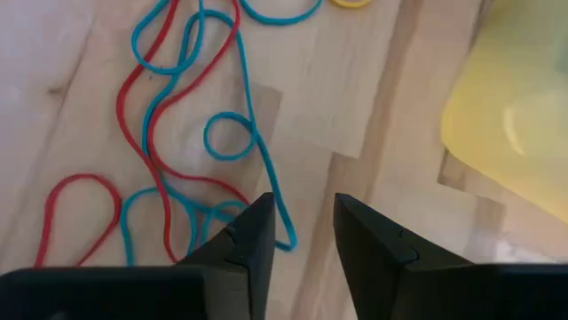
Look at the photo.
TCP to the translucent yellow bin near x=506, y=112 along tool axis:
5.7cm.
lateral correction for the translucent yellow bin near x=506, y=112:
Right.
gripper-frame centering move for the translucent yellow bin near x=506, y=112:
Right by 10.9cm, then up by 2.5cm.
